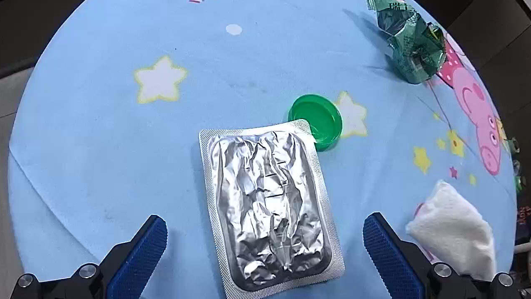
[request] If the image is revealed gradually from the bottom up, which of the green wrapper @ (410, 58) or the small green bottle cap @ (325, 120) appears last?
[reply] The green wrapper
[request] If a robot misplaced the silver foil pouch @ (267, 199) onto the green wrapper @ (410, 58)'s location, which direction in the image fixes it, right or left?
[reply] Left
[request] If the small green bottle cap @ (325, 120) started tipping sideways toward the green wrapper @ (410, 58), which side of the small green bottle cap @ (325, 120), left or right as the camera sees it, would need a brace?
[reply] Right
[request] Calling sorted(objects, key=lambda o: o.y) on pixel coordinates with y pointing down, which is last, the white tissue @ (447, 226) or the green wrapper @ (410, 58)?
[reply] The white tissue
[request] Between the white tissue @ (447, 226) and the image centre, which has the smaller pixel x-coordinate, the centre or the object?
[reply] The centre
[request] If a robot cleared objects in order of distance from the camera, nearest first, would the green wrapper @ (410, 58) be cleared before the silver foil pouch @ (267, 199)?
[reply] No
